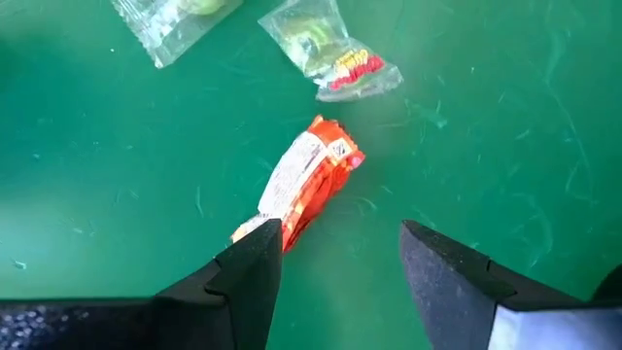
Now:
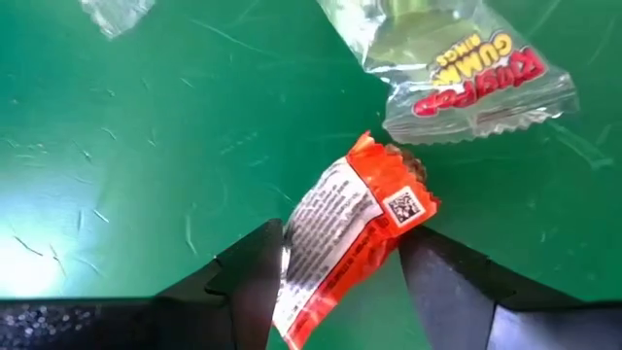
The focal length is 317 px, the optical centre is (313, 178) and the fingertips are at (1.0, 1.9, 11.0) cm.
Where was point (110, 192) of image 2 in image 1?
[143, 173]
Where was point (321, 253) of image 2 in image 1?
[292, 182]
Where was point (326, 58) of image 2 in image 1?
[284, 74]
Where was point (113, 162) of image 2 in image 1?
[148, 151]
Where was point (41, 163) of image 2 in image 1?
[96, 156]
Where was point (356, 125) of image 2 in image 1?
[304, 112]
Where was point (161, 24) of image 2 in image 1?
[188, 62]
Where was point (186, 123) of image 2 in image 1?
[200, 120]
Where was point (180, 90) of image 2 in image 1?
[197, 100]
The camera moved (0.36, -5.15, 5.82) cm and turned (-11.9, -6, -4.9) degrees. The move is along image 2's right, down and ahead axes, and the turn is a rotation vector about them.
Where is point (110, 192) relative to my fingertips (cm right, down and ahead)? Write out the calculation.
In image 1: (143, 173)
Lens distortion: small
Without the rotation = (143, 173) rotated by (11.9, 6, 4.9) degrees = (183, 95)
Disparity in y = 95 − 192 = -97 px
Pixels from centre = 95 − 178 = -83 px
Depth = (focal length × move down − pixels from centre × move ahead) ÷ disparity = (317 × (-5.15) − (-83) × 5.82) ÷ (-97) = (-1632.55 − (-483.06)) ÷ (-97) = -1149.49 ÷ (-97) = 11.9 cm
Right of the camera = (x − centre x) × depth ÷ focal length = (110 − 313) × 11.9 ÷ 317 = -7.6 cm
Down from the camera = (y − centre y) × depth ÷ focal length = (192 − 178) × 11.9 ÷ 317 = 0.5 cm
Offset = (right, down, depth) − fingertips = (-7.6, 0.5, 11.9) − (1.0, 1.9, 11.0) = (-8.6, -1.4, 0.9) cm
Between the fingers? no
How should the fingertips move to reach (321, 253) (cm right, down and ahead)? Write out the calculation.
In image 1: (292, 182)
Lens distortion: small
Without the rotation = (292, 182) rotated by (11.9, 6, 4.9) degrees = (328, 115)
Disparity in y = 115 − 253 = -138 px
Pixels from centre = 115 − 178 = -63 px
Depth = (focal length × move down − pixels from centre × move ahead) ÷ disparity = (317 × (-5.15) − (-63) × 5.82) ÷ (-138) = (-1632.55 − (-366.66)) ÷ (-138) = -1265.89 ÷ (-138) = 9.2 cm
Right of the camera = (x − centre x) × depth ÷ focal length = (321 − 313) × 9.2 ÷ 317 = 0.2 cm
Down from the camera = (y − centre y) × depth ÷ focal length = (253 − 178) × 9.2 ÷ 317 = 2.2 cm
Offset = (right, down, depth) − fingertips = (0.2, 2.2, 9.2) − (1.0, 1.9, 11.0) = (-0.8, 0.3, -1.8) cm
Between the fingers? yes
